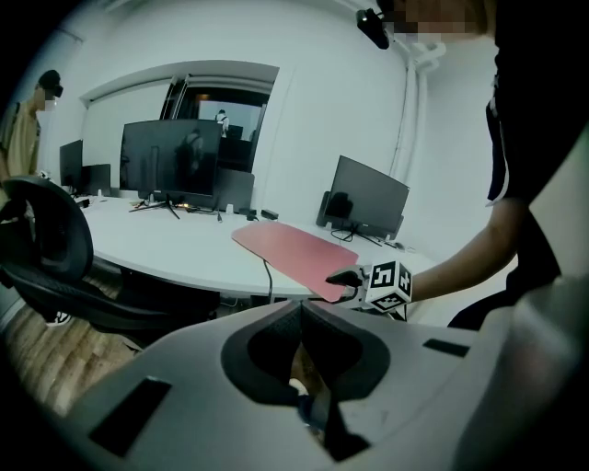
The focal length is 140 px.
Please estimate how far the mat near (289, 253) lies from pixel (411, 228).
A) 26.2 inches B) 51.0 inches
B
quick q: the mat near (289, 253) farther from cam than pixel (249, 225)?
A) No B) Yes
A
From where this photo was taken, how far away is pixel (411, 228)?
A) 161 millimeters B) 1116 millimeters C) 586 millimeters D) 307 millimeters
B
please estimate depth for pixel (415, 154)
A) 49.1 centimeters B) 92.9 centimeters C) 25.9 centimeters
B
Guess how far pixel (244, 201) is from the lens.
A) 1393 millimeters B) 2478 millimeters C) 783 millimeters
C
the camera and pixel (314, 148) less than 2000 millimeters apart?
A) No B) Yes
B
